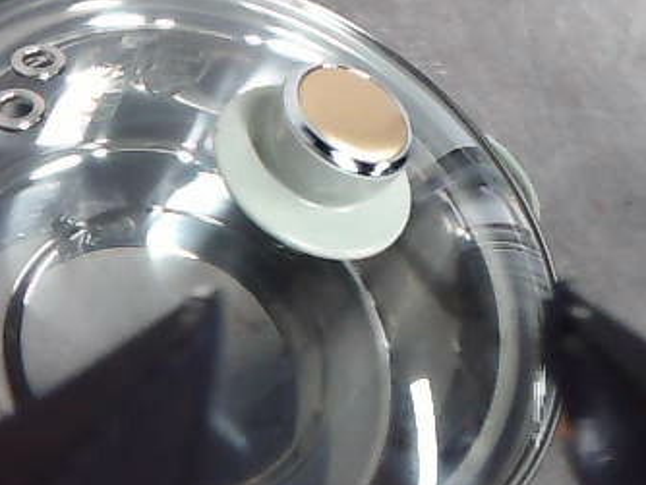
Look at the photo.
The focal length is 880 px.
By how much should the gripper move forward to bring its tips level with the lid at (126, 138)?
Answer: About 22.1 centimetres.
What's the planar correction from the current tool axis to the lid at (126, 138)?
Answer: Left: 10.5 centimetres / down: 5.4 centimetres.
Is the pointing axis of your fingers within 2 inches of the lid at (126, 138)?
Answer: No
